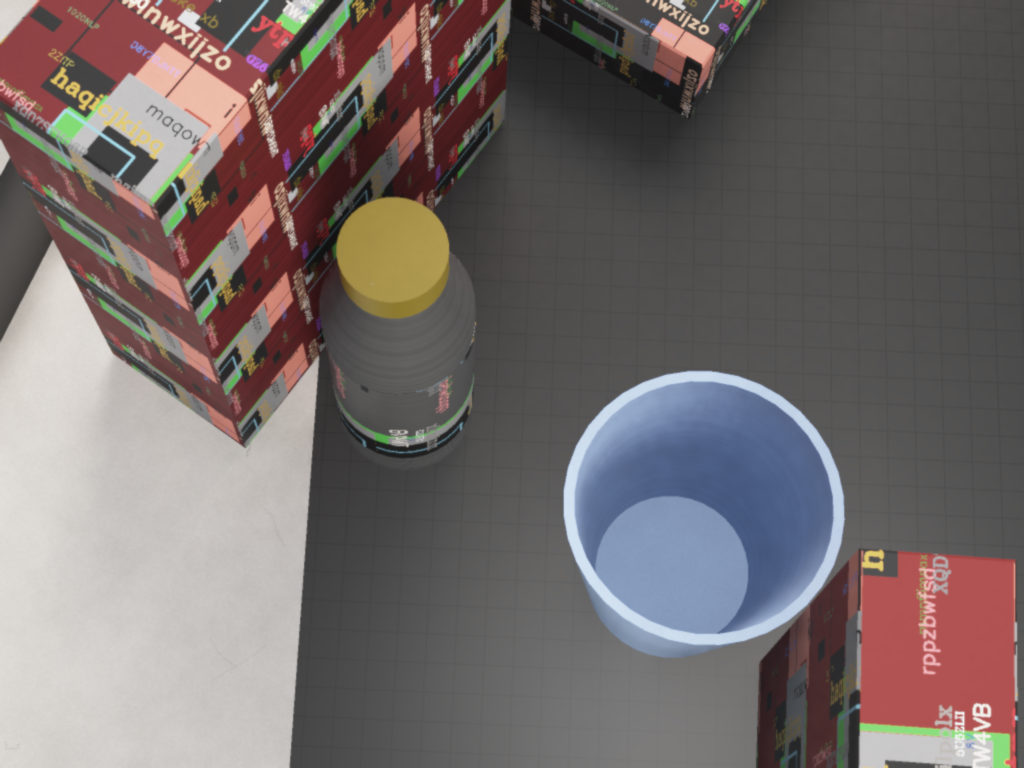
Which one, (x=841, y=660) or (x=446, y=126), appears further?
(x=446, y=126)

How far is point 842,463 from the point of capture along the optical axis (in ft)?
2.199

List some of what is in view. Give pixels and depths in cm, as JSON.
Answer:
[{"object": "bottle", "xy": [399, 335], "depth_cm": 55.3}]

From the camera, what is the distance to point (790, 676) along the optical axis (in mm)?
581

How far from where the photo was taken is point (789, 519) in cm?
61.0

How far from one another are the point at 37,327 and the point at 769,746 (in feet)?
0.916

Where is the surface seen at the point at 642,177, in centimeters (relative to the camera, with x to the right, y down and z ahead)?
(4.5, -7.2, 69.9)

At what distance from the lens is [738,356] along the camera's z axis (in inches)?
26.79

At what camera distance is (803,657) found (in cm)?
56.0

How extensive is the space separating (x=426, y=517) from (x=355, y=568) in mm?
29

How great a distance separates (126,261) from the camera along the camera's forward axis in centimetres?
53.6

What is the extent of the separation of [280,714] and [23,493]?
11.3 cm

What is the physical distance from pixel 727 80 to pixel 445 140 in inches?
4.65

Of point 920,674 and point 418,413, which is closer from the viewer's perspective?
point 920,674

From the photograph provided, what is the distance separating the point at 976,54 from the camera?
717mm

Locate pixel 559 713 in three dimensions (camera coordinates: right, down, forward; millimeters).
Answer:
(15, 106, 643)

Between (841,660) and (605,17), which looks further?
(605,17)

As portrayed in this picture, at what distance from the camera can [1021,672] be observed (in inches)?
25.62
